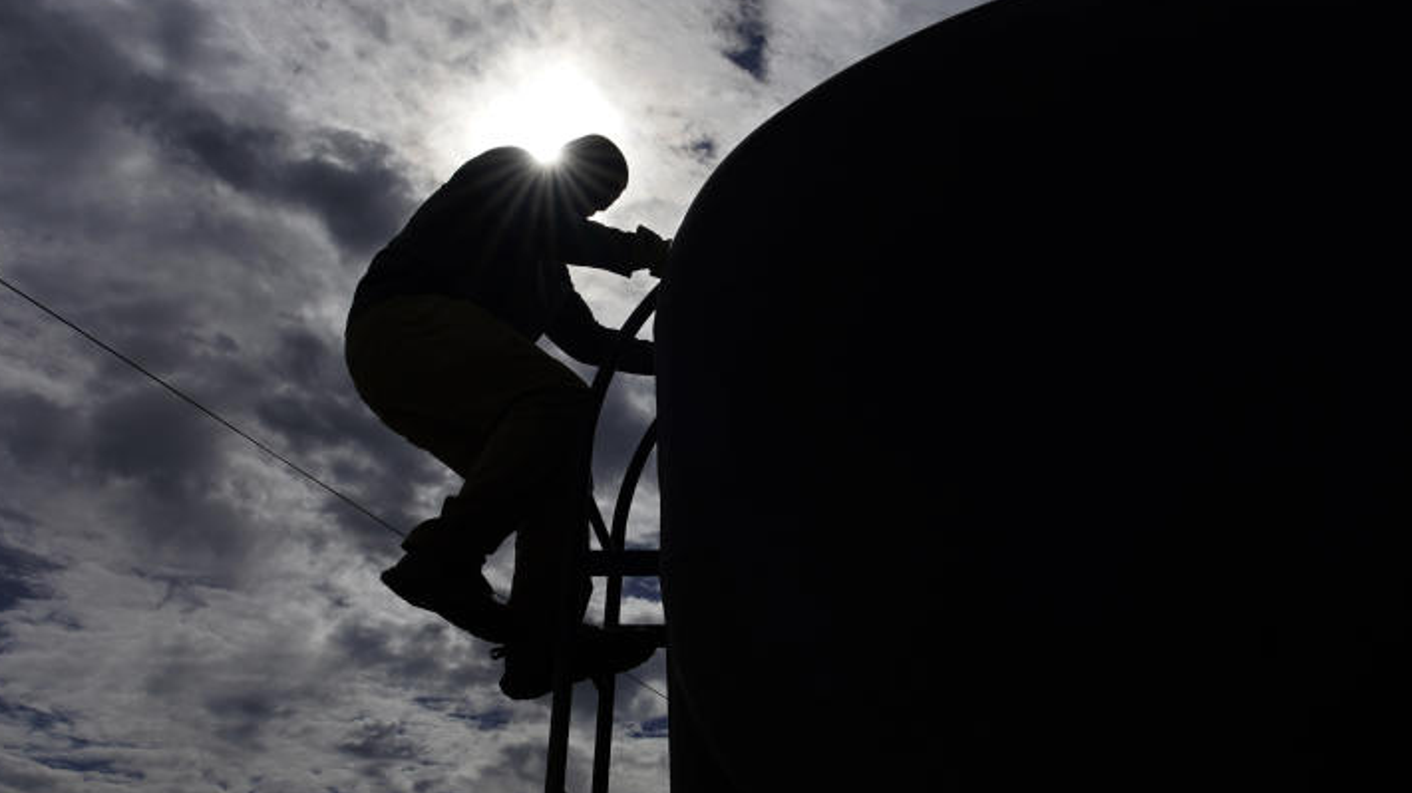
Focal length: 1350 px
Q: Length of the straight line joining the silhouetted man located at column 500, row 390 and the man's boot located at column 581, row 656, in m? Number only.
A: 0.58
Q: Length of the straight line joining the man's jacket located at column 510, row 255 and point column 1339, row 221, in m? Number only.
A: 2.03
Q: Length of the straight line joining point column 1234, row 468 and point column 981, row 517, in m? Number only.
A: 0.29
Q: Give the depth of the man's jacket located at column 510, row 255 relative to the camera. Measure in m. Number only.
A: 3.22
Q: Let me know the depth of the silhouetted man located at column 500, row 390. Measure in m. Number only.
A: 2.87
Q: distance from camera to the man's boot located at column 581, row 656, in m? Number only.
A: 2.79
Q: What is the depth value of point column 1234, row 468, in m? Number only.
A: 1.55
